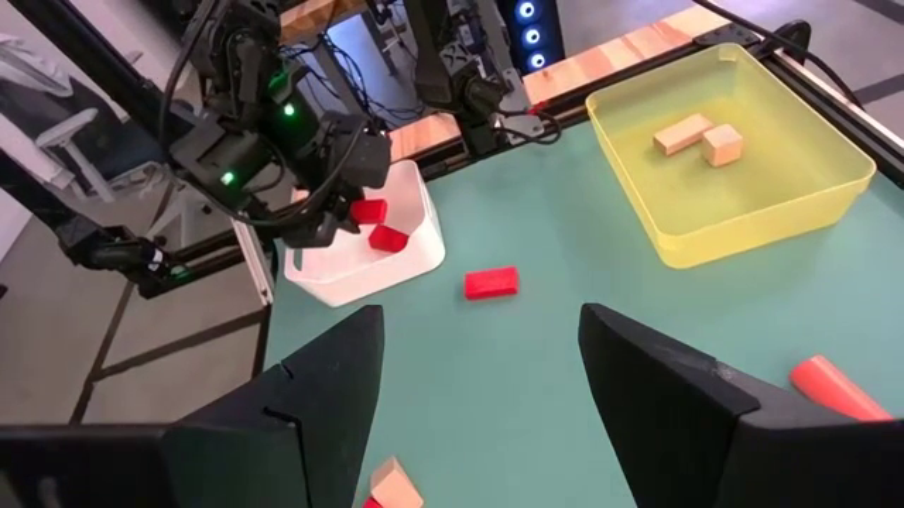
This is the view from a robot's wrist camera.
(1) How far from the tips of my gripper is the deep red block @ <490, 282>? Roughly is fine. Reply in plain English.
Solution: The distance separating the deep red block @ <490, 282> from the fingertips is 424 mm.
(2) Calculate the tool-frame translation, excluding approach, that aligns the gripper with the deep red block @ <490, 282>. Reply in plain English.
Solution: The sideways and vertical offset from the gripper's axis to the deep red block @ <490, 282> is 36 mm to the right and 166 mm down.
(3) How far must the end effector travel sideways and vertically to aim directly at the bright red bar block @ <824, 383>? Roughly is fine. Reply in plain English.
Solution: To point right at the bright red bar block @ <824, 383>, I need to shift 273 mm to the right and 160 mm down.
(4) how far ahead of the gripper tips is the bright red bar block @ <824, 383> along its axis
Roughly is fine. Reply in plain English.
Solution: Ignoring sideways offset, the bright red bar block @ <824, 383> is ahead of the fingertips along the gripper's axis by 193 mm.
